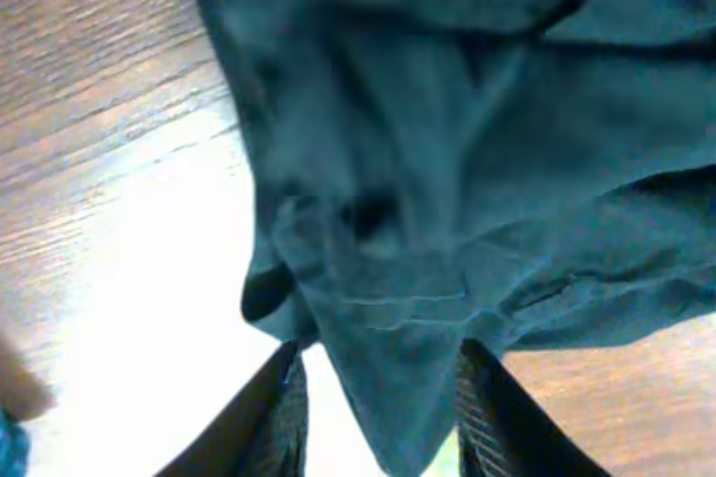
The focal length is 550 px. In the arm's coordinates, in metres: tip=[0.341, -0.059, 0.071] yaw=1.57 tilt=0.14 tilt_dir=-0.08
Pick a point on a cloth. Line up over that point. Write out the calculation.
Cloth: pixel (572, 72)
Where the gripper would land: (386, 171)
Gap right in the picture ≈ 0.045 m
Gap up in the picture ≈ 0.029 m
Picture right, in the arm's axes = (cos(yaw), sin(yaw)) = (cos(1.57), sin(1.57)) = (0.001, 1.000)
Picture up, in the arm's axes = (-sin(yaw), cos(yaw)) = (-1.000, 0.001)
Move = gap right × picture right + gap up × picture up = 0.045 × (0.001, 1.000) + 0.029 × (-1.000, 0.001) = (-0.029, 0.045) m
Target = tip + move = (0.341, -0.059) + (-0.029, 0.045) = (0.312, -0.014) m
Distance to move = √((-0.029)² + 0.045²) = 0.054 m
Lined up to begin with (within 0.02 m)? 0.054 ≥ 0.02, so no
